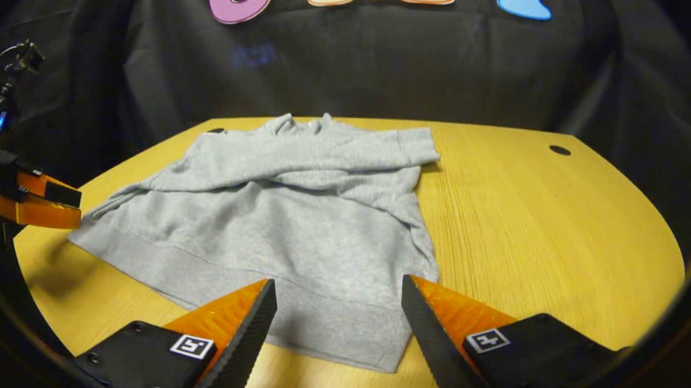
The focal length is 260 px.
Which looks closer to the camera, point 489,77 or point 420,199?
point 420,199

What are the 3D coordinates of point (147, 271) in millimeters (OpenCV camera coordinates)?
(-191, 93, 183)

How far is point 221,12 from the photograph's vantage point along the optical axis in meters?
0.506

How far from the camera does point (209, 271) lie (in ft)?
0.643

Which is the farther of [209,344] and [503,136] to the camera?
[503,136]

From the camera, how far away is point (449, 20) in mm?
436

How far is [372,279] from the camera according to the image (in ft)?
0.618

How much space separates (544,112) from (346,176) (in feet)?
2.060

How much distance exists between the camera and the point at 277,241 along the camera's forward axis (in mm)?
230

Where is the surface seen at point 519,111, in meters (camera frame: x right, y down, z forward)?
(0.470, -0.236, 0.534)

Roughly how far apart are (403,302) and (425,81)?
23.13 inches

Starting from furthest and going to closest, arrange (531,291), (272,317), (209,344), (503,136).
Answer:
(503,136) → (531,291) → (272,317) → (209,344)

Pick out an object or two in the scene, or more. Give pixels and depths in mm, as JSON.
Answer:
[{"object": "grey sweatshirt", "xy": [290, 226], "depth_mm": 262}, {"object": "wooden table", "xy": [544, 226], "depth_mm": 229}]

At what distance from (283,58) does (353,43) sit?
199 millimetres

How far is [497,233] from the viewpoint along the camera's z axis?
228 millimetres

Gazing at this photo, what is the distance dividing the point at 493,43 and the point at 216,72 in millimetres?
806

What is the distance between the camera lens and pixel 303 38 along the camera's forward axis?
54.0 cm

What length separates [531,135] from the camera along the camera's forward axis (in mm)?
512
